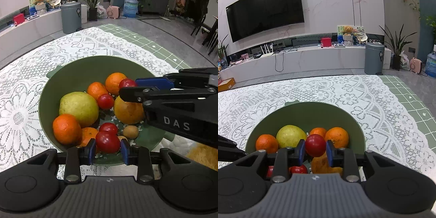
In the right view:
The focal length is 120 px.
(1) The white low cabinet at (301, 58) is how far from the camera (metres)? Leave out the unit.
Solution: 1.57
(2) Please report the distance between the lens and the grey bin at (374, 57). I need it in metres. Leave out the unit.
Solution: 1.36
(3) How far off is point (250, 68) from whoever took this picture (metres)? Leave out the unit.
Solution: 1.58
(4) distance camera the green checked table at (409, 98)
I need it in metres. Leave out the unit.
Solution: 0.40
(5) Guess how far the bowl at (304, 114) is from the lens. I need it in metres. Leave out the unit.
Solution: 0.27
(6) What distance separates point (415, 67) from the camera (metres)? Leave out the unit.
Solution: 1.60
(7) I want the depth gap: how far behind point (335, 152) is point (345, 130) (metres)? Leave out the unit.
Solution: 0.13
